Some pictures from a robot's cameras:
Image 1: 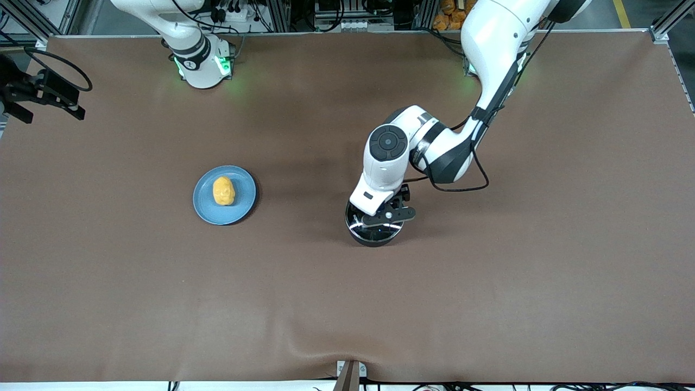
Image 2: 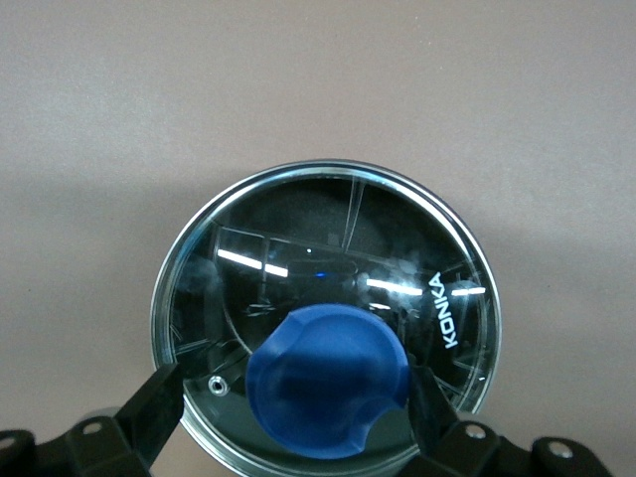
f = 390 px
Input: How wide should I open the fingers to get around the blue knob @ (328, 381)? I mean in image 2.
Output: 59mm
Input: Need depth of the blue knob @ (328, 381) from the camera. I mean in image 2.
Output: 141mm
